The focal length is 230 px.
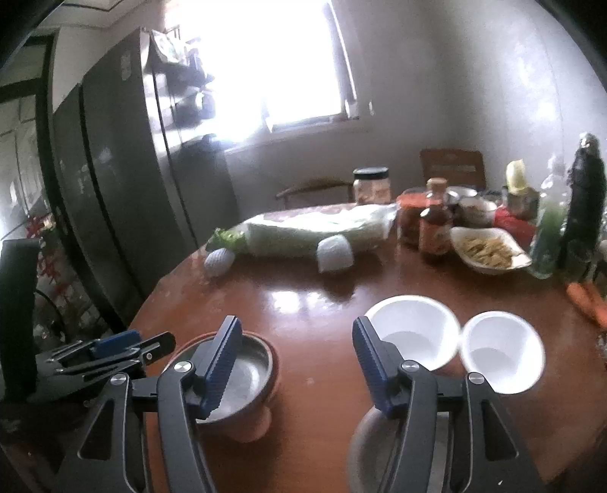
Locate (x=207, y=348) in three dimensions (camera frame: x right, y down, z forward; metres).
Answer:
(-0.040, 0.038, 0.090)

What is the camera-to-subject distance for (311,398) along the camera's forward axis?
0.22m

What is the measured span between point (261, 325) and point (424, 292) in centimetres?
26.0

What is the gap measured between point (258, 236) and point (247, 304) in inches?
5.95

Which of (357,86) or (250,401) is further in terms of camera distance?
(357,86)

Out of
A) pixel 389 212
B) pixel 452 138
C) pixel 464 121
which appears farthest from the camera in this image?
pixel 452 138

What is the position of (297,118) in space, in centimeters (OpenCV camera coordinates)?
(-1.1, -89.0, 128.9)

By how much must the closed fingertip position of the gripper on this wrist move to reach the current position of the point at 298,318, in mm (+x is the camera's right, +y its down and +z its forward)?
(-3, 51, 212)

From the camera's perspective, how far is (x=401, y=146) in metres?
1.21

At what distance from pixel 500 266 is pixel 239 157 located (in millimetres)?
1432

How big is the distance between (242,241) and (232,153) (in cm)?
108.7

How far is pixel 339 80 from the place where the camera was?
1119mm

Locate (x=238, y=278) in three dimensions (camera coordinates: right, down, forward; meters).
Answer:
(-0.126, 0.038, 0.469)

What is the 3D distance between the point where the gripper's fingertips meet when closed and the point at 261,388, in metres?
0.10

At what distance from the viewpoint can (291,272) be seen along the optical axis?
45.7 cm

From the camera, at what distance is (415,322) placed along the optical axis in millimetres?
257

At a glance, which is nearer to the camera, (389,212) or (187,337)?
(187,337)

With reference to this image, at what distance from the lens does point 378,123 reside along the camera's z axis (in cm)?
116.0

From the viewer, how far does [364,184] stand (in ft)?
1.85

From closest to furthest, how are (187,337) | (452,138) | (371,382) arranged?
(371,382)
(187,337)
(452,138)

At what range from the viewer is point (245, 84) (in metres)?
1.19

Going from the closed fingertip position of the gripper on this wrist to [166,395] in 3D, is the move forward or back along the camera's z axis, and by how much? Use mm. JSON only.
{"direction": "back", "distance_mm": 71}

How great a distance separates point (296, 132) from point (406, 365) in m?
1.43

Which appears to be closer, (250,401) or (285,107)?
(250,401)

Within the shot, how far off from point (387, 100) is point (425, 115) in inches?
9.95

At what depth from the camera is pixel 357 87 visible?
1.07 m

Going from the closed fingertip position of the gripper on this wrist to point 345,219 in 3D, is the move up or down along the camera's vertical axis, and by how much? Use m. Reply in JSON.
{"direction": "up", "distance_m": 0.116}
